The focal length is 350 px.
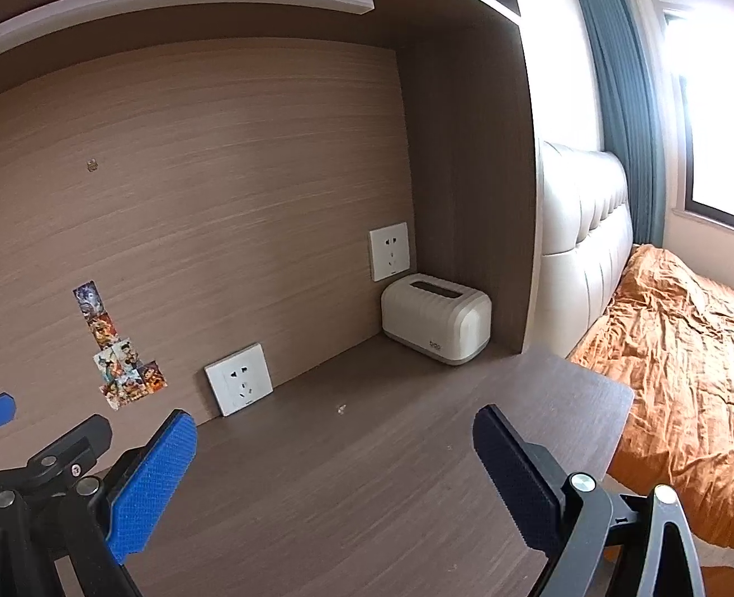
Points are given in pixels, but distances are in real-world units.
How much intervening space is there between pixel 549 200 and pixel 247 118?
24.29 inches

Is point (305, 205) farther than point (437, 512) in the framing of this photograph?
Yes

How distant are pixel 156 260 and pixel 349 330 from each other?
326mm

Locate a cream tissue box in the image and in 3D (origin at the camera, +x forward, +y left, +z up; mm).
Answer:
(434, 320), at (502, -100, -32)

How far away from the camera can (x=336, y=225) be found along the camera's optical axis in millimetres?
495

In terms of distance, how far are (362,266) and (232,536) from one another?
1.395ft

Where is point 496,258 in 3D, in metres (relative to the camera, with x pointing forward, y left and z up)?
(0.504, -0.201, 0.062)

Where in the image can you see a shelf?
(168, 0)

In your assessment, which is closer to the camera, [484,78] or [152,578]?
[152,578]

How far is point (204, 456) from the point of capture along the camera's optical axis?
14.53 inches

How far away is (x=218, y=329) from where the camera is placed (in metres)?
0.41

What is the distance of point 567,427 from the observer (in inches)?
14.36

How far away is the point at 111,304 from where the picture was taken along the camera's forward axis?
0.31 meters

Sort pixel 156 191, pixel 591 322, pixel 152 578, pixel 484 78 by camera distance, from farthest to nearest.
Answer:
pixel 591 322 > pixel 484 78 > pixel 156 191 > pixel 152 578

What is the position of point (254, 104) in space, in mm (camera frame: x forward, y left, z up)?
(362, 134, 244)

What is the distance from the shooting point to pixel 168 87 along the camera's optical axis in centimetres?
28.6

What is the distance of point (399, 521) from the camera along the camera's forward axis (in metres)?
0.28

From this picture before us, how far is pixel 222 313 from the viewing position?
1.347 ft

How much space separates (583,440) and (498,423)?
365mm
